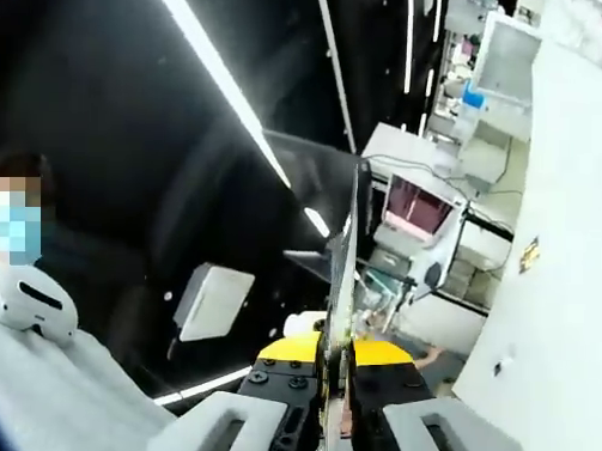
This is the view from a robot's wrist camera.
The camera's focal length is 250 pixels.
What depth would a depth sensor at the camera report for the surface at (444, 16) (m)?
Roughly 3.62 m
By how much does the camera's distance to the surface at (302, 233) exceed its distance to the surface at (248, 281) (m)?
Roughly 1.13 m
how far the surface at (214, 187) from the surface at (508, 120)
[m]
Roughly 3.18 m
What's farther from the viewpoint: the surface at (214, 187) or the surface at (408, 24)?
The surface at (408, 24)
